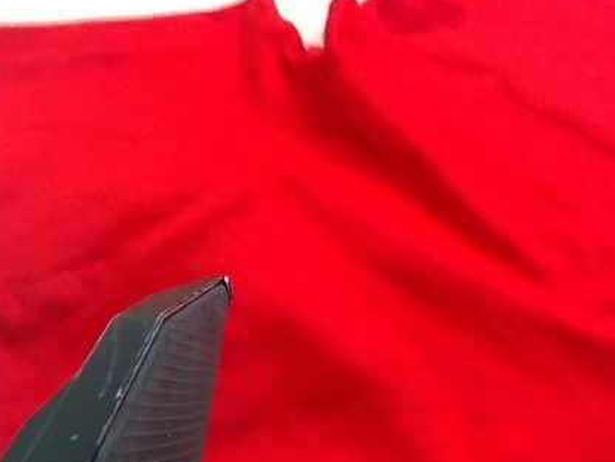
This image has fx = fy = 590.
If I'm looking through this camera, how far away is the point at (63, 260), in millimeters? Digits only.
180
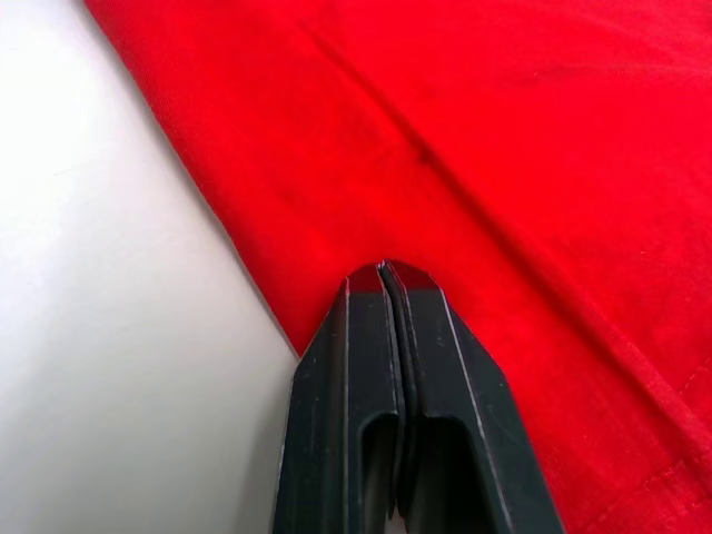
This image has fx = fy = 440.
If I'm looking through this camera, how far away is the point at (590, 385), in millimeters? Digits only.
85
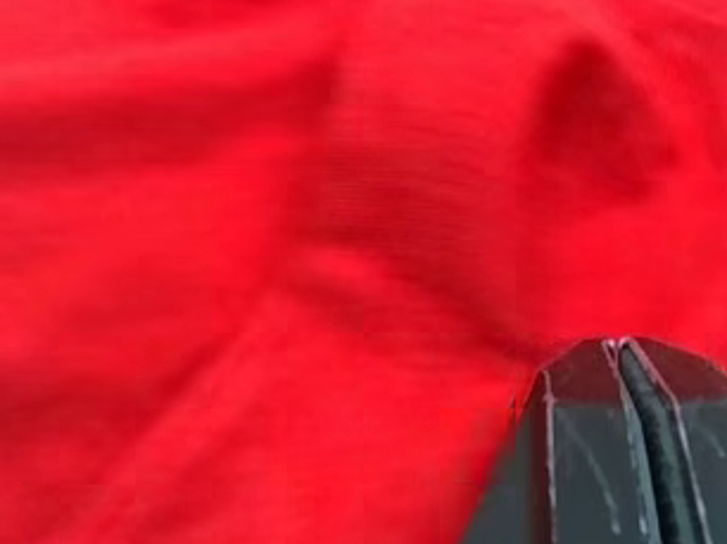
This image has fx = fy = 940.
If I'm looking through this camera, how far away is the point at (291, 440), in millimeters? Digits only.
91
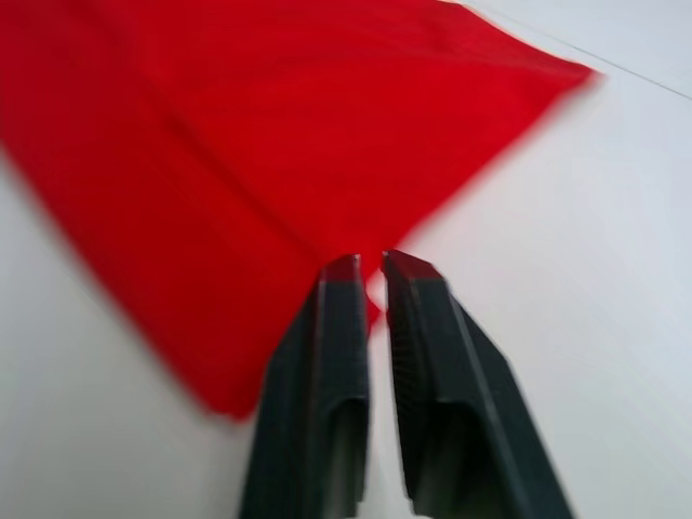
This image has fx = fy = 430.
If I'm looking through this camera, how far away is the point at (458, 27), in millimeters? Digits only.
243
